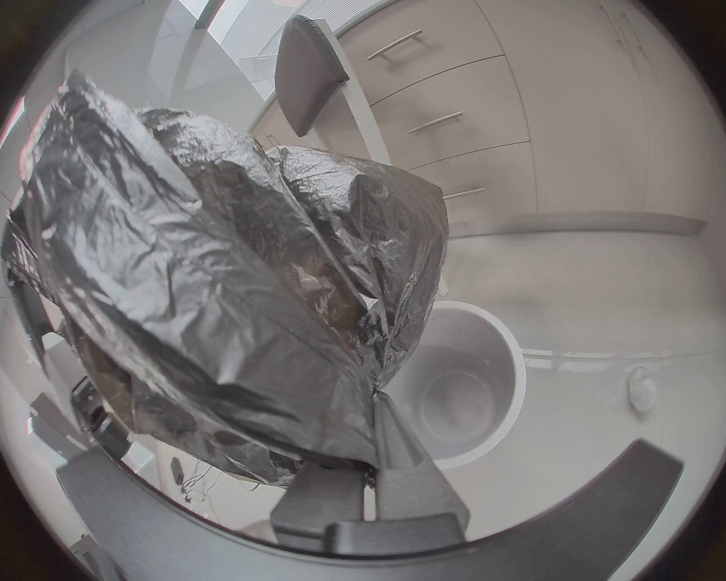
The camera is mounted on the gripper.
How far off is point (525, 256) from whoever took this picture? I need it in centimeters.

About 50.5 cm.

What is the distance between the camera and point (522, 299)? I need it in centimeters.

About 43.9 cm.

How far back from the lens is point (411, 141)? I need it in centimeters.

About 46.5 cm.

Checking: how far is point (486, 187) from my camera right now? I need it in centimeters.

About 47.5 cm.

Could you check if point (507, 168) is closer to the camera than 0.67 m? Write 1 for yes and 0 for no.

1

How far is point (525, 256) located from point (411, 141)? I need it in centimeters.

About 49.3 cm.

